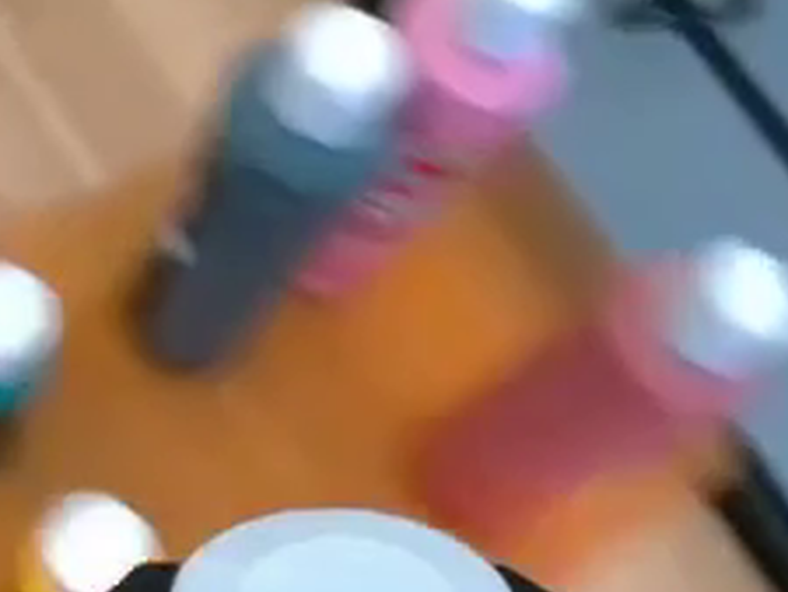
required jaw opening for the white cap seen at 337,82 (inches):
1.3
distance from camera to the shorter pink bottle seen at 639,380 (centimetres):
31.0
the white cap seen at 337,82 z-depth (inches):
10.9
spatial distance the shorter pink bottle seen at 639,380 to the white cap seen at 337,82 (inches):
4.6
